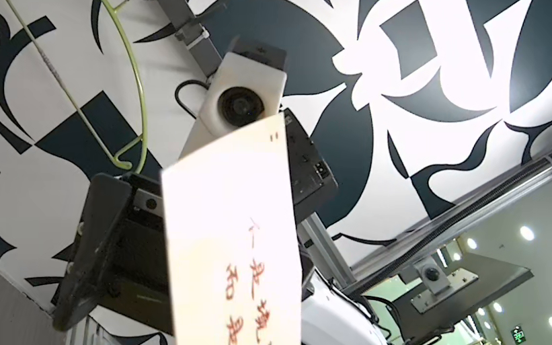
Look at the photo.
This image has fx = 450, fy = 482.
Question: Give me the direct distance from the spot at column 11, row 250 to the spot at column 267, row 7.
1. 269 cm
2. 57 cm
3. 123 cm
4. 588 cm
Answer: 2

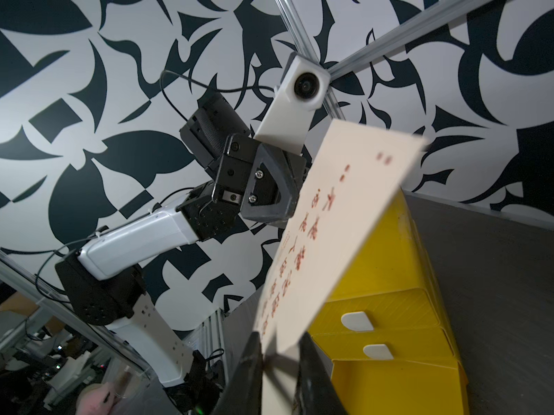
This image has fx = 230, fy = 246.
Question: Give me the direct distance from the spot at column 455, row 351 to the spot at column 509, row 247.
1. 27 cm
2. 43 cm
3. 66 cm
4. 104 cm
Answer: 1

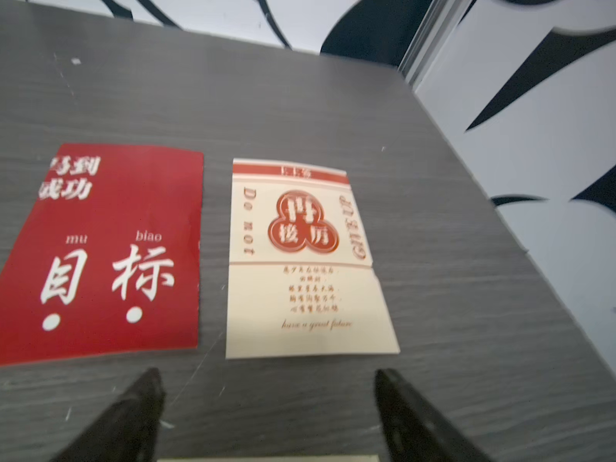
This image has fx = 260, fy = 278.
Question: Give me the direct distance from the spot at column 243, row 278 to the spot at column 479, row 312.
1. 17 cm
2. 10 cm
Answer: 1

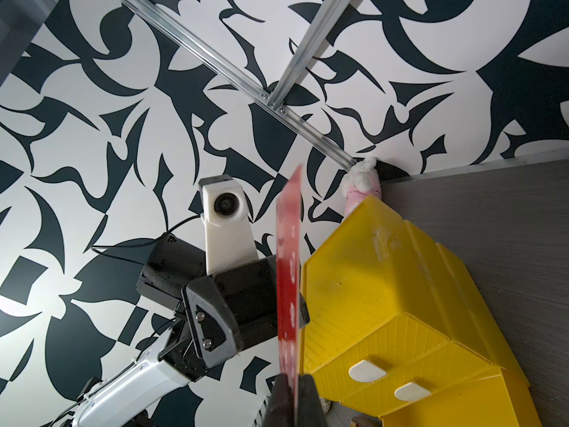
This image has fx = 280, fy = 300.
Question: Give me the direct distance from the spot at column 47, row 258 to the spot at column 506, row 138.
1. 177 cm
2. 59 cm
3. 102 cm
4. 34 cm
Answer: 3

